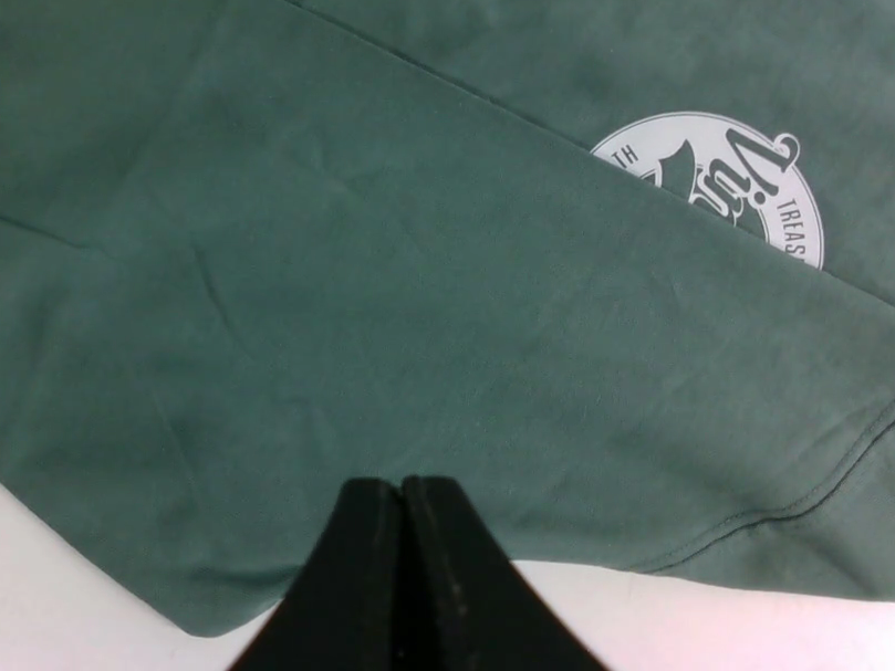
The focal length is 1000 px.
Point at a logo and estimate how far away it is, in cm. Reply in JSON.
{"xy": [707, 158], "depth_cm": 32.4}
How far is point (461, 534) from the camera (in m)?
0.10
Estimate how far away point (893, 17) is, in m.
0.33
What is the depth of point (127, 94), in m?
0.33
